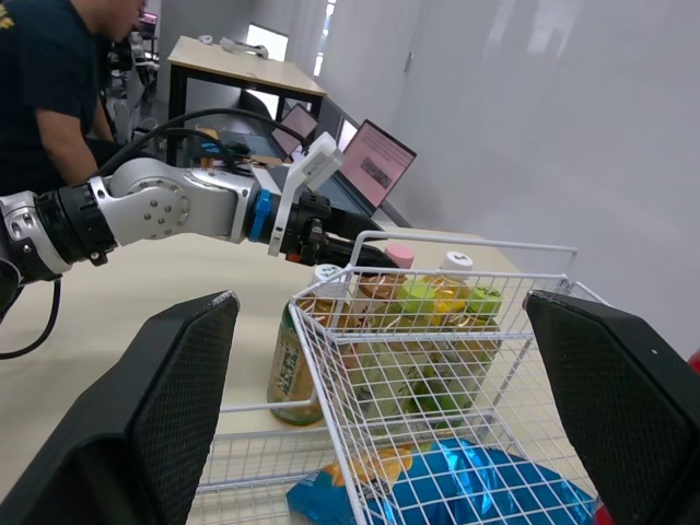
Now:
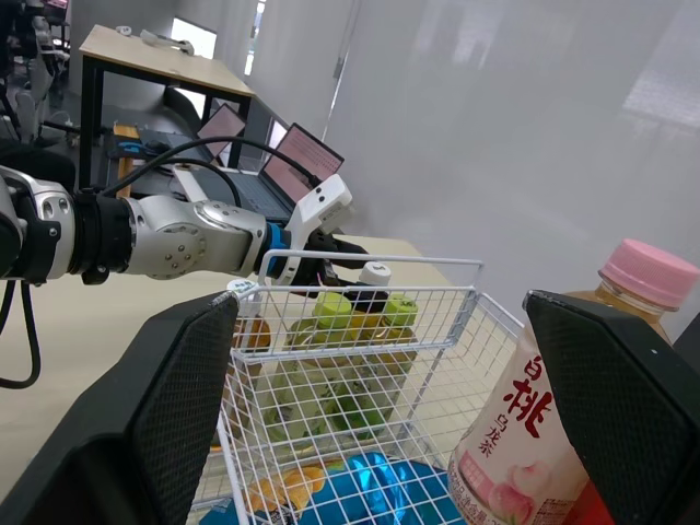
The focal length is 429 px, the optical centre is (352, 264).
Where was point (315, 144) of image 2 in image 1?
[387, 140]
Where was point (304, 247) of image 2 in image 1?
moved
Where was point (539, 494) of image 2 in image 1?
hidden
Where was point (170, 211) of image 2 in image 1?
moved
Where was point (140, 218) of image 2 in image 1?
moved
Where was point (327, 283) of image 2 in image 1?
moved
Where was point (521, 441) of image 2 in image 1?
hidden
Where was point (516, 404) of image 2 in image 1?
hidden
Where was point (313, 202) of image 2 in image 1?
moved
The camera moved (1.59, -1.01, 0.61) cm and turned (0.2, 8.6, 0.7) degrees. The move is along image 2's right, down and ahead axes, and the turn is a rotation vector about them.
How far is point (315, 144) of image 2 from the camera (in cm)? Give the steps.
Match in image 1: (387, 140)
Lens distortion: small
Corrected for the turn = (387, 140) rotated by (-0.2, -8.6, -0.7) degrees = (321, 142)
Disparity in x = 321 - 315 = 6 px, too small to triangulate
Depth ~ 118.0 cm
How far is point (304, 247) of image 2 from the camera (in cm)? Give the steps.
Match in image 1: it moved, so can't triangulate
Depth ~ 38.7 cm
